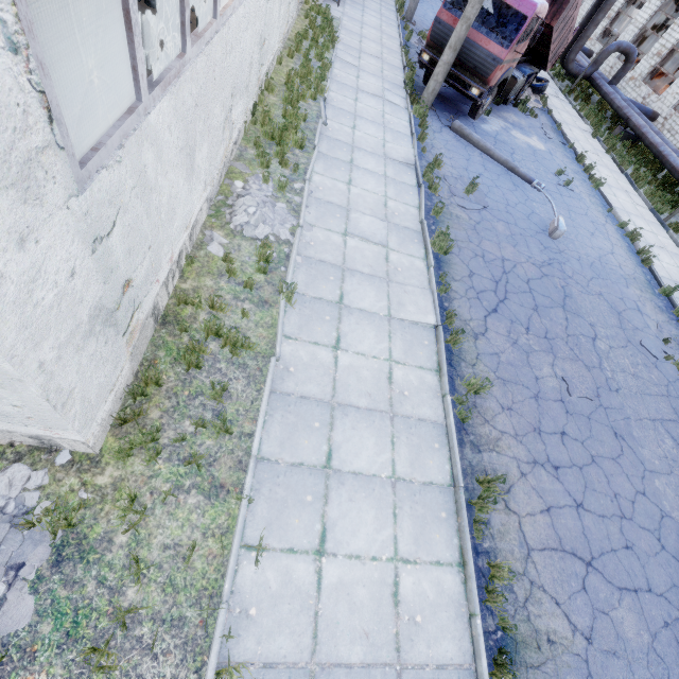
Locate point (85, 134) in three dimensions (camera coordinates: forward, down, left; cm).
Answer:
(652, -394, 488)

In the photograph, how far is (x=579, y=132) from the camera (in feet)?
60.9

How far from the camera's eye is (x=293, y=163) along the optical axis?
8367 millimetres

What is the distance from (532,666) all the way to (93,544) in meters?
5.38

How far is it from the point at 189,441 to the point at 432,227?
7529 mm

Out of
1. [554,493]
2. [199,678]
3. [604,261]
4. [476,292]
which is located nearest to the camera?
[199,678]

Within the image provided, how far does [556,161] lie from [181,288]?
1657 centimetres

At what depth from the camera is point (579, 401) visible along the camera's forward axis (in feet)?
23.3

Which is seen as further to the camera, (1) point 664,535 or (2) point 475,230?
(2) point 475,230

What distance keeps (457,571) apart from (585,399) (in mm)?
4823

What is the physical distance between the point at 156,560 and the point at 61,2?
43.3ft

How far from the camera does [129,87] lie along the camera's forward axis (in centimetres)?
307

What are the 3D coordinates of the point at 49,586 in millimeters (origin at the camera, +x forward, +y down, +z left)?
(3297, 2395, 2818)

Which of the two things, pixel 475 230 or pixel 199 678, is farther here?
pixel 475 230

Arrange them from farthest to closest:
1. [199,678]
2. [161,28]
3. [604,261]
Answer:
[604,261], [161,28], [199,678]

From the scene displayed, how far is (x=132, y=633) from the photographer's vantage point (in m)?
3.30

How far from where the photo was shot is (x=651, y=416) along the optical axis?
7.58 meters

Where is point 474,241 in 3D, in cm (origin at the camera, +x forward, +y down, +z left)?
(913, -264, -364)

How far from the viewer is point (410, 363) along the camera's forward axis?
6.19 m

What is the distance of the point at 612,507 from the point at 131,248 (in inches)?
327

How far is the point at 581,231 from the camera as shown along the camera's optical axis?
1166cm

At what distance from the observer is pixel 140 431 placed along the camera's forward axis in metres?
4.00

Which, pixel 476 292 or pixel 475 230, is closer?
pixel 476 292
